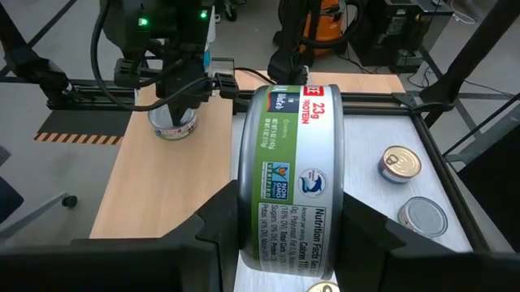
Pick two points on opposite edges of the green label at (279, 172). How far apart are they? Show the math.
Real size ≈ 1.4 cm
Edges: (253, 171), (296, 173)
Size in the image = √((296 - 253)² + (173 - 171)²) = 43 px
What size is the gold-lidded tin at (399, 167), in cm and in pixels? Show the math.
Real size ≈ 8.9 cm
Edges: (392, 182), (408, 149)
Size in the image = √((408 - 392)² + (182 - 149)²) = 37 px
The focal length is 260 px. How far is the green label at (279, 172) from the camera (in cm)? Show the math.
Depth = focal length × real size / size in the image = 260 × 1.4 / 43 = 8.5 cm
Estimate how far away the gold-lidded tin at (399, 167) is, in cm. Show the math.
Depth = focal length × real size / size in the image = 260 × 8.9 / 37 = 62.5 cm
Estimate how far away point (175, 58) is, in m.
0.364
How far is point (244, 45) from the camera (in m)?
2.319
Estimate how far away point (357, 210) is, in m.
0.079
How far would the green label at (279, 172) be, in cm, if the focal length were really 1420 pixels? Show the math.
Depth = focal length × real size / size in the image = 1420 × 1.4 / 43 = 46.2 cm
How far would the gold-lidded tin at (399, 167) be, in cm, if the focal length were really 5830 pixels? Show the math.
Depth = focal length × real size / size in the image = 5830 × 8.9 / 37 = 1402.4 cm
